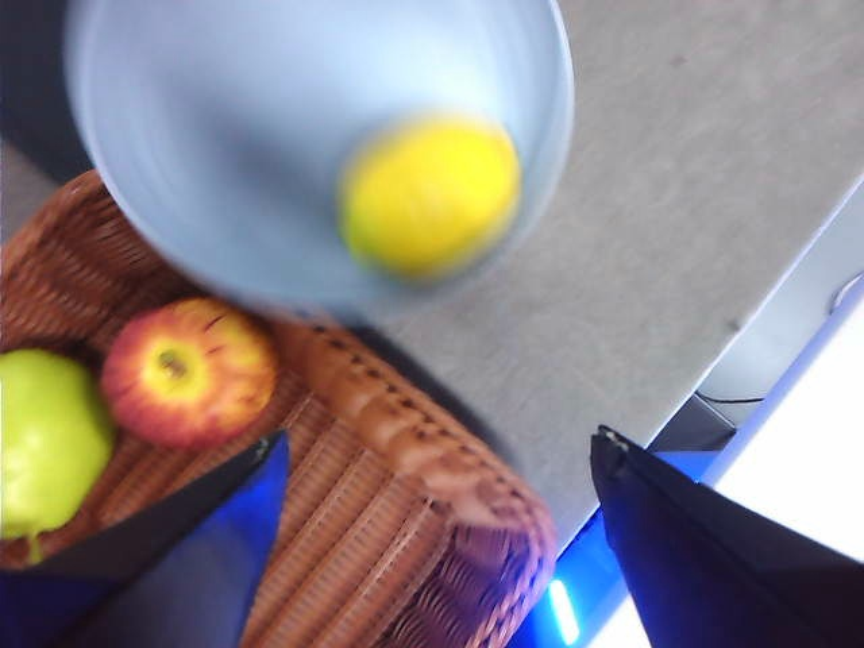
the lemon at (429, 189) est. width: 7.1 centimeters.
